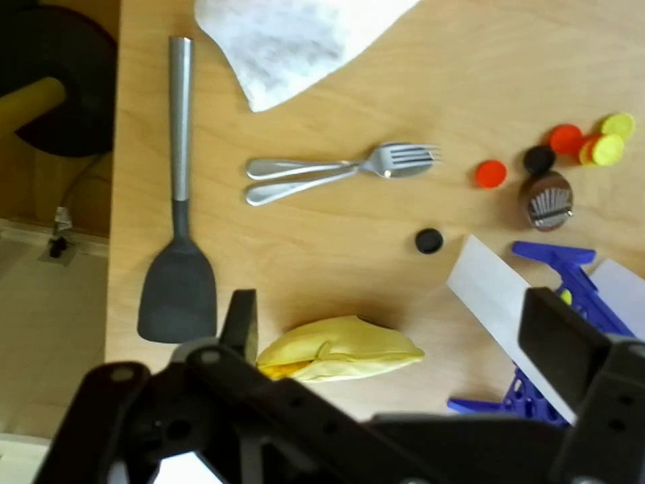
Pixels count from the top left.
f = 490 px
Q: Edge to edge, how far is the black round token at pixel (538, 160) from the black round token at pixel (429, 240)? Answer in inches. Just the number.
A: 4.4
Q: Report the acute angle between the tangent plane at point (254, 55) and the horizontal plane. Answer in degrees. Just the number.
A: 25
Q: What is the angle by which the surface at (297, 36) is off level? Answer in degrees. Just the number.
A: 55
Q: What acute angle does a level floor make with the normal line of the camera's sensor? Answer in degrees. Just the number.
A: 61
